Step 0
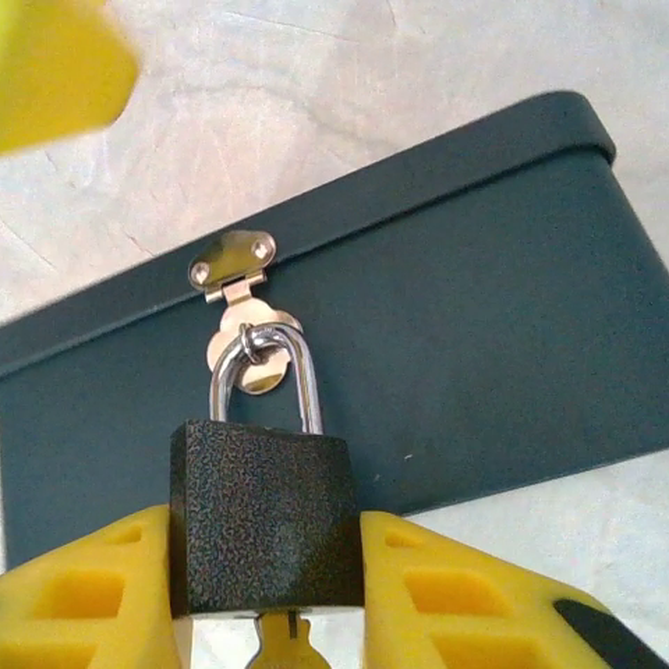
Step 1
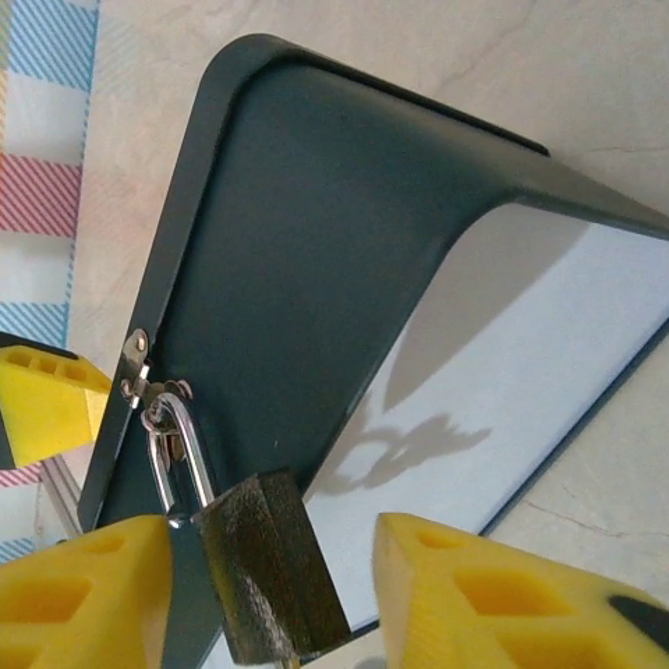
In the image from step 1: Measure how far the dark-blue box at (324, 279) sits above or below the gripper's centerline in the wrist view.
On the wrist cam picture, the dark-blue box at (324, 279) is away from where the fingers aim, vertically, by 1.5 inches up.
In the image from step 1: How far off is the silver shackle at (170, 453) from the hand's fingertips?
Distance from the claw tips to the silver shackle at (170, 453) is estimated at 1.9 inches.
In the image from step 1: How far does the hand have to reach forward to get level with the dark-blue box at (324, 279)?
Moving straight along its axis, the tool tip reaches the level of the dark-blue box at (324, 279) after 0.9 inches.
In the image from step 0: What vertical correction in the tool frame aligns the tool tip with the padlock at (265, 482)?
In the gripper's own frame, the padlock at (265, 482)'s up/down displacement from the approach line is 0.6 inches up.
